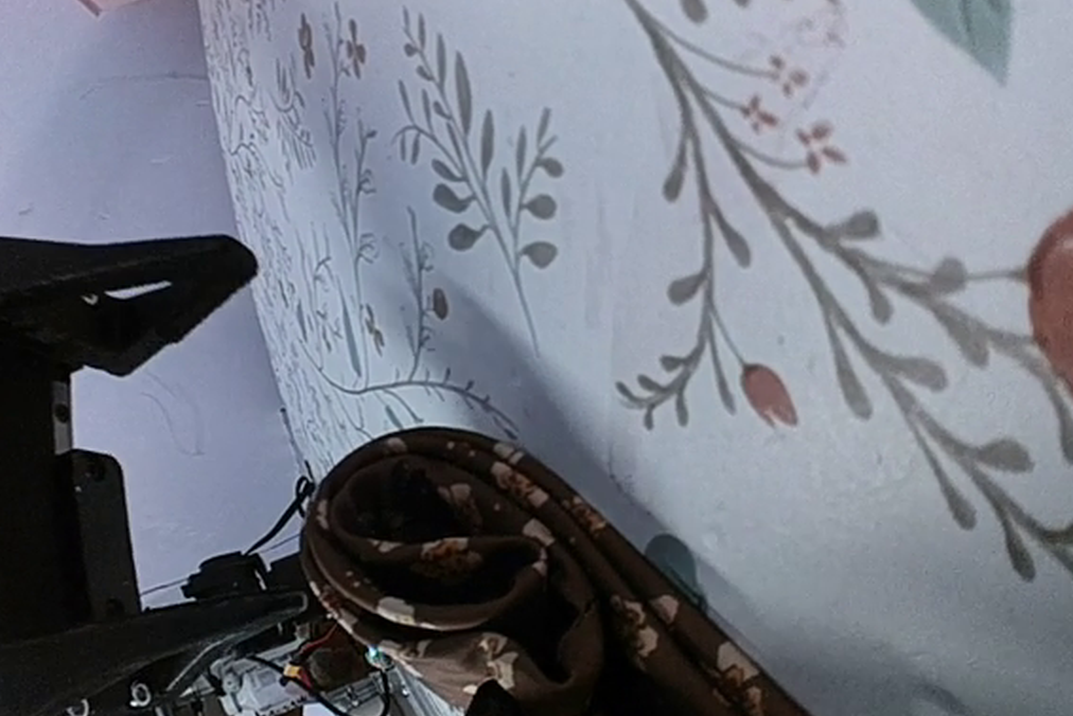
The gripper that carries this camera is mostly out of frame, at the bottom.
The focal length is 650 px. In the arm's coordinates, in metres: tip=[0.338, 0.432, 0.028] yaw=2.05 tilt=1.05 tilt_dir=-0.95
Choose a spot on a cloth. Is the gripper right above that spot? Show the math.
Cloth: at (451, 552)
Going straight down, the gripper lands at: (616, 658)
Offset right in the picture ≈ -0.016 m
Offset up in the picture ≈ 0.023 m
Picture right, in the arm's axes = (cos(yaw), sin(yaw)) = (cos(2.05), sin(2.05)) = (-0.461, 0.887)
Picture up, in the arm's axes = (-sin(yaw), cos(yaw)) = (-0.887, -0.461)
Move = offset right × picture right + offset up × picture up = -0.016 × (-0.461, 0.887) + 0.023 × (-0.887, -0.461) = (-0.013, -0.025) m
New position = tip + move = (0.338, 0.432) + (-0.013, -0.025) = (0.325, 0.407) m
Distance to move = √((-0.013)² + (-0.025)²) = 0.028 m
Lined up (within 0.02 m)? 0.028 ≥ 0.02, so no
